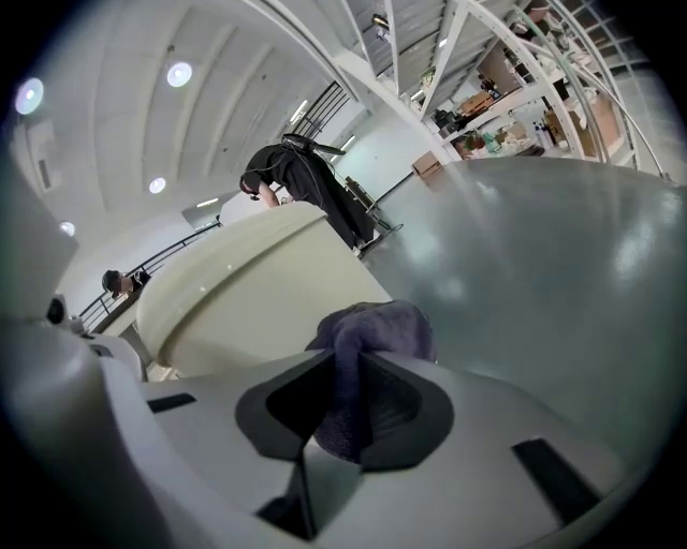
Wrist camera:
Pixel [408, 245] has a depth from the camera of 35.3 inches.
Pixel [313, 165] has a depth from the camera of 46.7 inches.
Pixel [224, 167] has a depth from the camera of 198.8 inches.
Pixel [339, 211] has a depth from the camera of 52.8 inches.
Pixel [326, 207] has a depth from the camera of 50.8 inches.
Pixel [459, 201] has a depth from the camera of 30.9 inches.
